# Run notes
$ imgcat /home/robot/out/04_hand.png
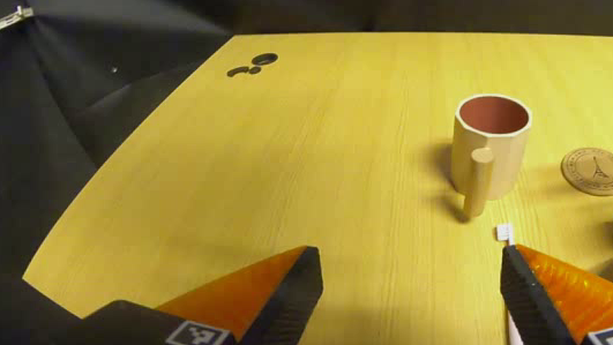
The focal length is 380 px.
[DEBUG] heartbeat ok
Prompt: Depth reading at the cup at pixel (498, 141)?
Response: 30.6 centimeters from the camera.

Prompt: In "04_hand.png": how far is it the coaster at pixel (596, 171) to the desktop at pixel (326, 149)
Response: roughly 34.2 centimeters

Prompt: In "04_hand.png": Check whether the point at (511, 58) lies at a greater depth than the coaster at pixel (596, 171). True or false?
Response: True

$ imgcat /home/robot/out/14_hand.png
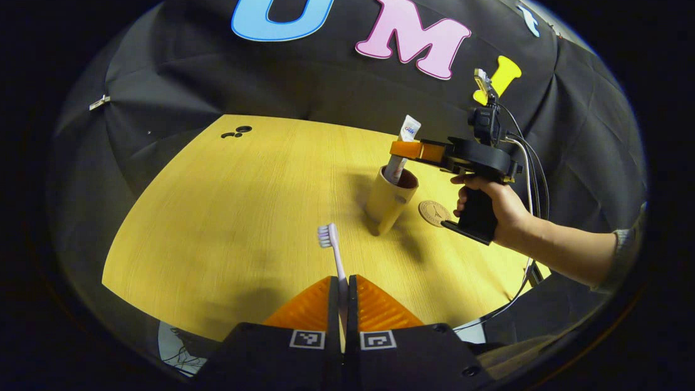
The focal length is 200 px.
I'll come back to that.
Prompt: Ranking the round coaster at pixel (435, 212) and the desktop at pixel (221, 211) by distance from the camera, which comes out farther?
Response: It's the round coaster.

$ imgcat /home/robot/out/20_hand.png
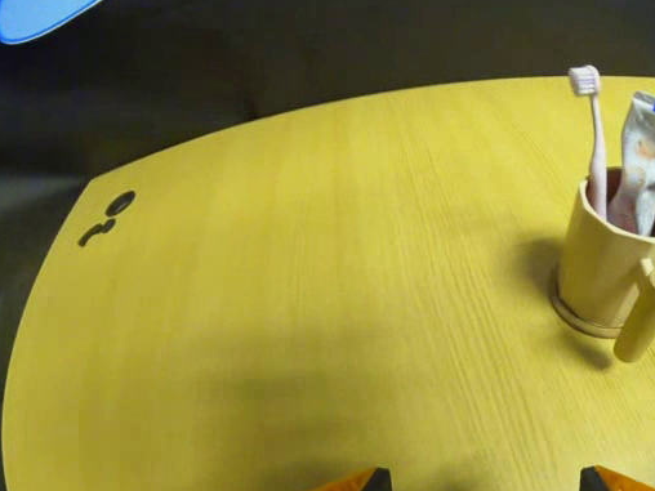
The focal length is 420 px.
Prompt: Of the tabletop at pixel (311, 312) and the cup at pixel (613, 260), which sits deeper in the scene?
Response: The tabletop, I'd say.

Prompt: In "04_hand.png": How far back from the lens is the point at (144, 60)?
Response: The camera is 76.3 centimeters from the point at (144, 60).

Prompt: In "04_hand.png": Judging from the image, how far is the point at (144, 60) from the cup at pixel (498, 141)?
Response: It comes to 75.9 centimeters.

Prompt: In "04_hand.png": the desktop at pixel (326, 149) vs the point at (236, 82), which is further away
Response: That would be the point at (236, 82).

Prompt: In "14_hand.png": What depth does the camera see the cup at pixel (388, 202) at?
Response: Approximately 35.1 centimeters.

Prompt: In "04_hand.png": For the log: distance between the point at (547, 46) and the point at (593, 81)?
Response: I get 15.0 centimeters.

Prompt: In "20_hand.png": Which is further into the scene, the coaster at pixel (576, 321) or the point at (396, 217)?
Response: I think the point at (396, 217).

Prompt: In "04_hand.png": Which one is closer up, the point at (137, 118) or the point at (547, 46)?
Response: The point at (547, 46) is nearer.

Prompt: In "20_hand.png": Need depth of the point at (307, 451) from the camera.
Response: Approximately 25.6 centimeters.

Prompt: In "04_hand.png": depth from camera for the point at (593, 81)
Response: About 46.2 centimeters from the camera.

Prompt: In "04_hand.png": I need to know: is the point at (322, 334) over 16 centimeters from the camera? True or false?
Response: True

